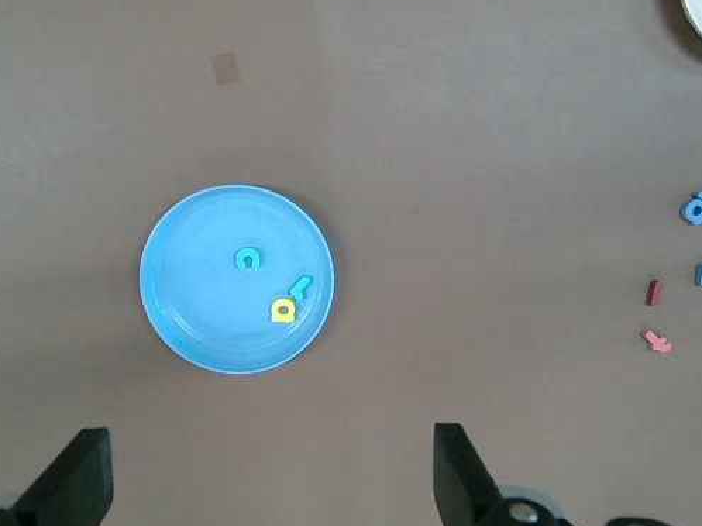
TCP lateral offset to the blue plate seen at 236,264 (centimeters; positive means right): -6.8
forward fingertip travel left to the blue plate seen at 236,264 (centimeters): 40.9
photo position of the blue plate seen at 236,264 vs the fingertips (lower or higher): higher
